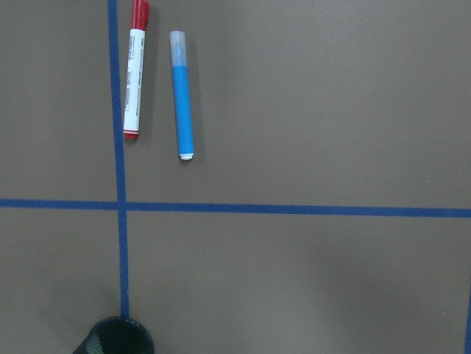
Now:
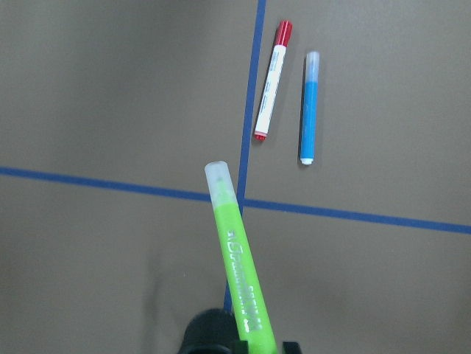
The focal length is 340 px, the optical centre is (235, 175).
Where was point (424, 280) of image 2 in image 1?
[323, 269]
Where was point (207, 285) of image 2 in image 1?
[101, 295]
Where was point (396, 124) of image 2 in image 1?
[280, 103]
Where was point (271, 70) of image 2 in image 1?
[130, 58]
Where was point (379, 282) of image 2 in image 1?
[276, 275]
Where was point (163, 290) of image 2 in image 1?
[57, 304]
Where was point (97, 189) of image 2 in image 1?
out of view
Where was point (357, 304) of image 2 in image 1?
[255, 300]
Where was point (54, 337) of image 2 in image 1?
out of view
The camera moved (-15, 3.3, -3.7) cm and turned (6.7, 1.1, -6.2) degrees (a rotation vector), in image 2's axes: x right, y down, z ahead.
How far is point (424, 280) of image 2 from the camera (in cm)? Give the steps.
In image 1: (323, 269)
Lens distortion: small
Corrected for the turn = (323, 269) rotated by (-6.7, -1.1, 6.2) degrees = (306, 322)
Parallax in x = 306 - 424 = -118 px
Pixels from centre = 306 - 235 = 71 px
Depth = (focal length * move right - pixels from centre * move ahead) / parallax = (340 * (-15) - 71 * (-3.7)) / (-118) = (-5100 - (-262.7)) / (-118) = -4837.3 / (-118) = 41.0 cm
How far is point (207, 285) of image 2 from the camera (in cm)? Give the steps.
In image 1: (101, 295)
Lens distortion: small
Corrected for the turn = (101, 295) rotated by (-6.7, -1.1, 6.2) degrees = (72, 326)
Parallax in x = 72 - 207 = -135 px
Pixels from centre = 72 - 235 = -163 px
Depth = (focal length * move right - pixels from centre * move ahead) / parallax = (340 * (-15) - (-163) * (-3.7)) / (-135) = (-5100 - 603.1) / (-135) = -5703.1 / (-135) = 42.2 cm
